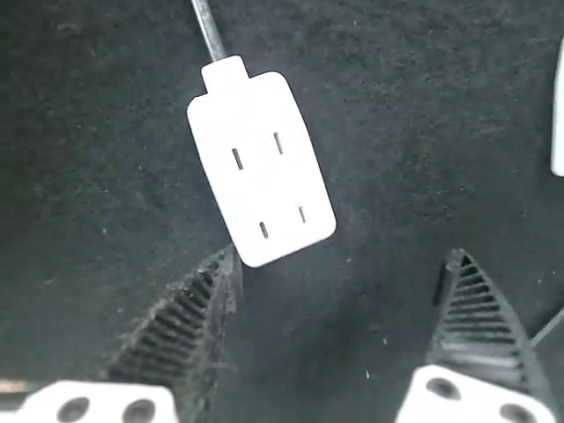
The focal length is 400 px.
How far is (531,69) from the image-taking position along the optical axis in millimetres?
137

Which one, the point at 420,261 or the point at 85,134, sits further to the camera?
the point at 420,261

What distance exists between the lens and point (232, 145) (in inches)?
4.39

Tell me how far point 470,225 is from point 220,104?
10.3cm

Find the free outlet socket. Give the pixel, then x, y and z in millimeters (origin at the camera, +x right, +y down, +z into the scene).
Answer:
(260, 180), at (-5, -7, 114)

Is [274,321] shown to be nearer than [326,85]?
No

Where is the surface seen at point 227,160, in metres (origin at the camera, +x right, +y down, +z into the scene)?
(-0.014, -0.013, 0.112)

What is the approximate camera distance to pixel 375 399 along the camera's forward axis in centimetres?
16.6

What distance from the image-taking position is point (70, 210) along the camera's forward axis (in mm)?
122

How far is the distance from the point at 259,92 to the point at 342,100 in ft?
0.101

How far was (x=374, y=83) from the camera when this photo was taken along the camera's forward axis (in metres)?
0.128

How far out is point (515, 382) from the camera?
3.06 inches

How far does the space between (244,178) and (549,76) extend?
0.113 metres

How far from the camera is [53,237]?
124mm

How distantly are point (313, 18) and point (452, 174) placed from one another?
0.072 metres

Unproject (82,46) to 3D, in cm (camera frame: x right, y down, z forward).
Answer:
(-5.4, -4.4, 11.1)

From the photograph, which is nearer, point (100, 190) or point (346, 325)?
point (100, 190)

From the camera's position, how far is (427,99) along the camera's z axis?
0.437ft
